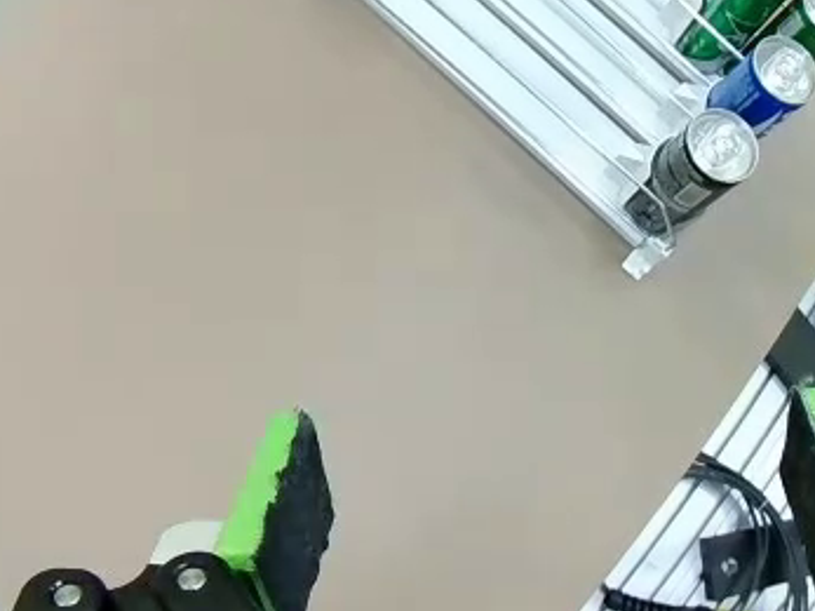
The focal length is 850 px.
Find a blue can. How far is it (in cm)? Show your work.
Pixel: (776, 81)
Opposite edges: (740, 114), (804, 50)
Size in the image = sqrt((804 - 740)^2 + (114 - 50)^2) = 91 px
Actual size: about 6.3 cm
Depth = focal length * actual size / size in the image = 850 * 6.3 / 91 = 58.8 cm
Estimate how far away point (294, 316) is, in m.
0.557
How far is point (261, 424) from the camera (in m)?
0.528
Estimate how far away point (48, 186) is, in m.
0.546
